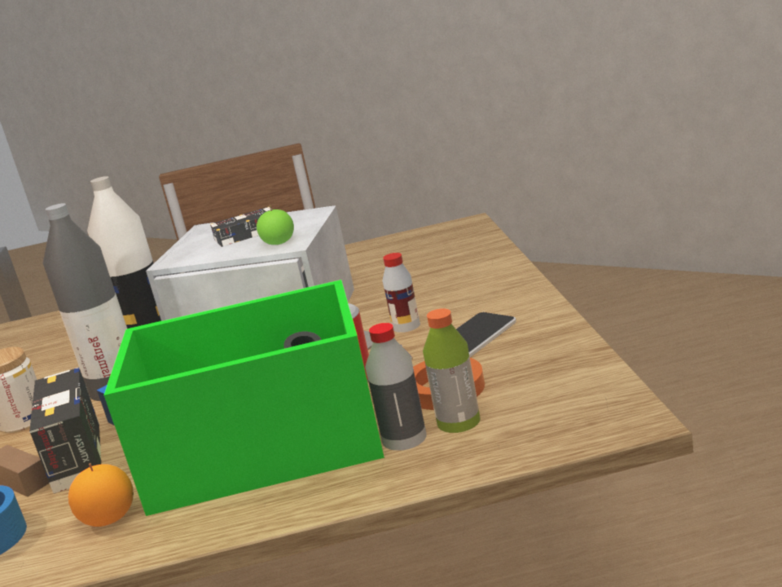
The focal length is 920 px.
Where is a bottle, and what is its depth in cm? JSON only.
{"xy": [400, 294], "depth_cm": 145.6}
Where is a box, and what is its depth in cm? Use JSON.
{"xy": [237, 227], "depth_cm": 154.3}
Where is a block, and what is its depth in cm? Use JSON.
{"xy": [21, 471], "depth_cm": 120.9}
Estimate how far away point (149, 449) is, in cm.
109.1
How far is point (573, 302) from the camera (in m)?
3.351
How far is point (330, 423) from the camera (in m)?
1.114
